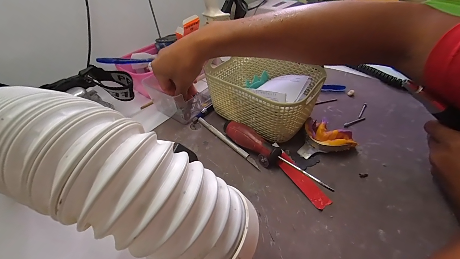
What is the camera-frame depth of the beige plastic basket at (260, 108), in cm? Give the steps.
Opposite edges: (205, 77), (326, 77)
Physical size parallel to the image plane ≈ 19.3 cm
Size in the image = 326 − 205 = 121 px
Focal length ≈ 210 px
Distance from the camera = focal length × physical size ÷ size in the image = 210 × 19.3 ÷ 121 = 33.5 cm
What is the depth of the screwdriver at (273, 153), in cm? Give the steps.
Opposite edges: (231, 120), (333, 191)
Physical size parallel to the image plane ≈ 16.6 cm
Size in the image = √((333 − 231)² + (191 − 120)²) = 124 px
Distance from the camera = focal length × physical size ÷ size in the image = 210 × 16.6 ÷ 124 = 28.1 cm
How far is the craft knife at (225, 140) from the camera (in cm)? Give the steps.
Opposite edges: (198, 118), (258, 166)
Physical size parallel to the image plane ≈ 11.7 cm
Size in the image = √((258 − 198)² + (166 − 118)²) = 77 px
Distance from the camera = focal length × physical size ÷ size in the image = 210 × 11.7 ÷ 77 = 31.9 cm
